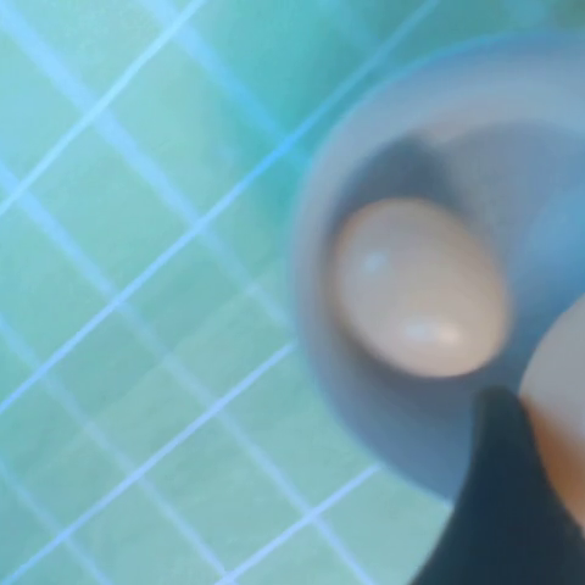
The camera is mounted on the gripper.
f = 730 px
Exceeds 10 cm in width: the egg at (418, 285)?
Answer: no
